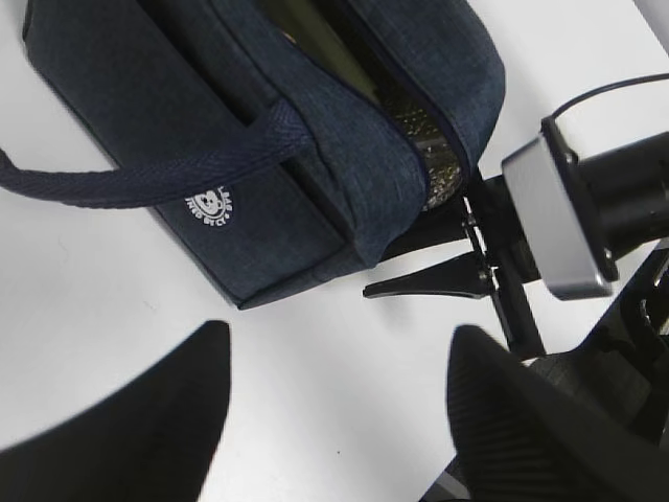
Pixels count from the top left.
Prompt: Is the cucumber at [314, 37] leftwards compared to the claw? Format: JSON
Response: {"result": true}

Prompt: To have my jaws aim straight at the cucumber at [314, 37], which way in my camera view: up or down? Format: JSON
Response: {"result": "up"}

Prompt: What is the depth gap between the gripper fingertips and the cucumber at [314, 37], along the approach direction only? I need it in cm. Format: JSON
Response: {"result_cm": 22.6}

